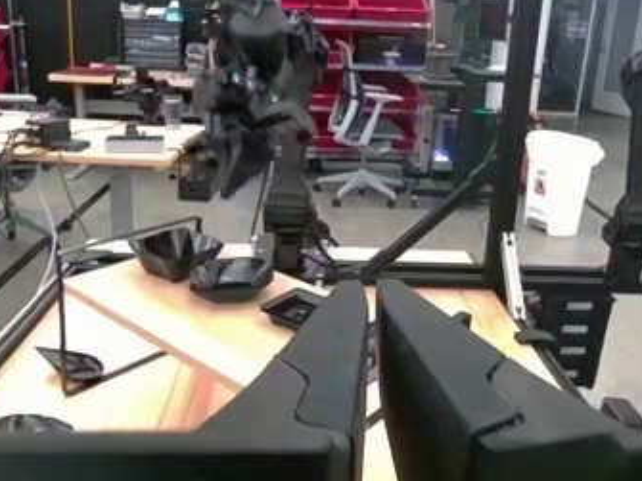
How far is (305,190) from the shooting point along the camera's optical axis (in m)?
1.032

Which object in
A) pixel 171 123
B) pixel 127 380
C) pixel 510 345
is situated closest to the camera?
pixel 127 380

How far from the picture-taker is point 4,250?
3253 mm

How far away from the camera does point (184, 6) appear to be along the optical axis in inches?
186.90

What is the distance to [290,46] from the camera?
0.749 meters

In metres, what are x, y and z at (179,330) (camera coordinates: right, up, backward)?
(-0.137, -0.086, -0.602)

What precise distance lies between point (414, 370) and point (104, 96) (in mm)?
4776

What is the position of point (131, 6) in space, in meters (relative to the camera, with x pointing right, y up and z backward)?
(-1.465, 1.807, -4.673)

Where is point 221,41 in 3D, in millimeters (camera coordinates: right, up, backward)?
(-115, 231, -704)

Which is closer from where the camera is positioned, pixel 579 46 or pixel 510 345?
pixel 510 345

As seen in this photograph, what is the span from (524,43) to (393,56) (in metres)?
3.763

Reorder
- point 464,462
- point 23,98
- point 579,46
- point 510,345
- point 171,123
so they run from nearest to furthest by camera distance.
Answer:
point 464,462
point 510,345
point 171,123
point 23,98
point 579,46

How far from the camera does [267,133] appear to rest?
71.2 cm

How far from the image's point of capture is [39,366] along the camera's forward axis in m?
0.796

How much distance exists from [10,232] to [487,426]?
373.9cm

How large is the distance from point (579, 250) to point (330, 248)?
282.4 centimetres

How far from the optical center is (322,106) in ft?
14.671

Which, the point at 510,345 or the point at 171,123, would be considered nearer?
the point at 510,345

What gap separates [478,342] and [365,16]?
478.6 cm

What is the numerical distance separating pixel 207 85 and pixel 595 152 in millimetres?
3395

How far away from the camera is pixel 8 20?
14.718 feet

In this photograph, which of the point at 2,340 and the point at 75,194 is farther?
the point at 75,194

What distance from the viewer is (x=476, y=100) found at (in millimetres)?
4406
